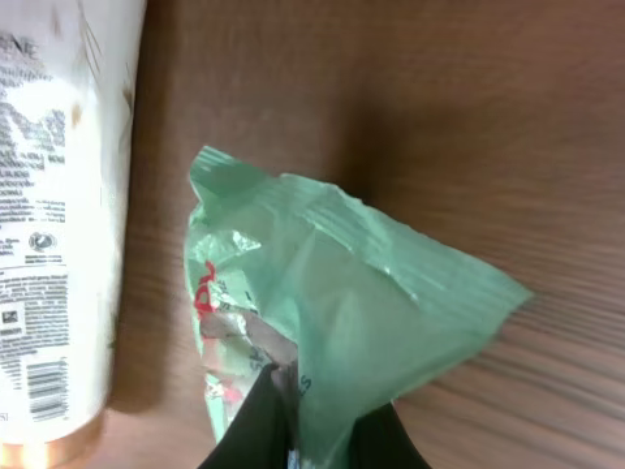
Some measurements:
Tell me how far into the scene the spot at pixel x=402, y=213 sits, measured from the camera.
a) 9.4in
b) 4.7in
b

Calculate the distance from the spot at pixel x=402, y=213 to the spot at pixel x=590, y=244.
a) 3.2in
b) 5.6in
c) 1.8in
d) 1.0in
c

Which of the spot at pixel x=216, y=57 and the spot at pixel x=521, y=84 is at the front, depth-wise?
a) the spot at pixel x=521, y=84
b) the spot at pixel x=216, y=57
a

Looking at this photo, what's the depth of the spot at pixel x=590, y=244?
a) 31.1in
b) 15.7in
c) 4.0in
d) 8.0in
c

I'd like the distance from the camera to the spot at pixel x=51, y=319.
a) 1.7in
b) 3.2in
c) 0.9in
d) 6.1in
d

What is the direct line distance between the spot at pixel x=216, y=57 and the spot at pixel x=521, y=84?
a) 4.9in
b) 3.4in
b

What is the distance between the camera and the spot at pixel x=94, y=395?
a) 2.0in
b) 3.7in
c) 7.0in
c

